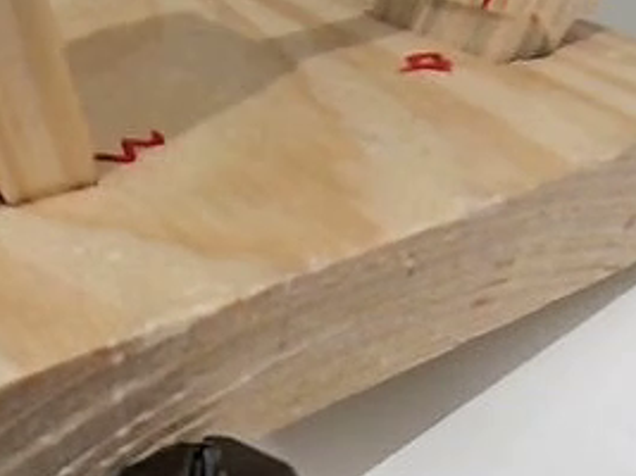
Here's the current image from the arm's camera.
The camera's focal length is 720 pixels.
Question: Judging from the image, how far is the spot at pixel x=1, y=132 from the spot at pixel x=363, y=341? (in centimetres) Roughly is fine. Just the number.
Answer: 6

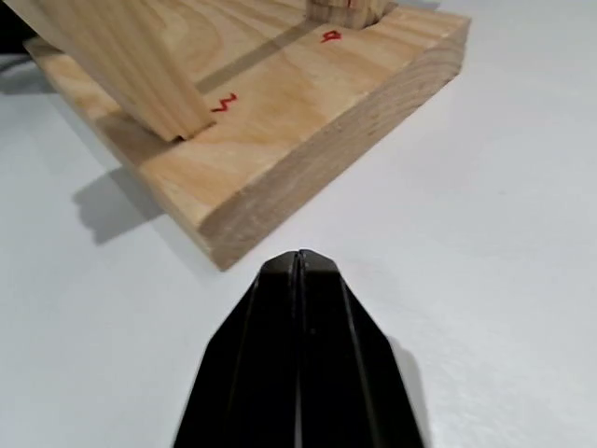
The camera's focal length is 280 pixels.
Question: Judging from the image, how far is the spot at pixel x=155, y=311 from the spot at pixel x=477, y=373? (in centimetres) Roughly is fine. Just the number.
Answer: 12

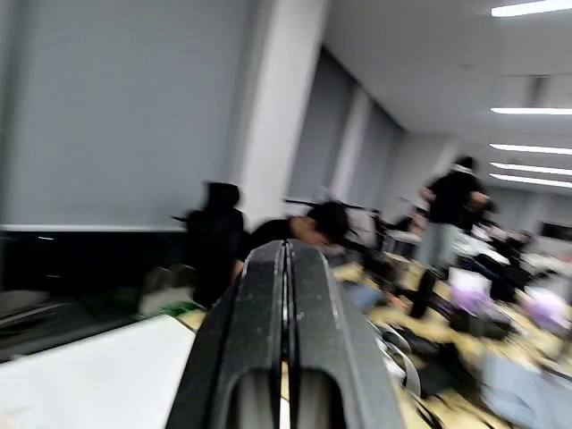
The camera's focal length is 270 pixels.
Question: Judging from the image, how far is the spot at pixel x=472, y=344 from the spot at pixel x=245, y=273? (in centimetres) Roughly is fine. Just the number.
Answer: 113

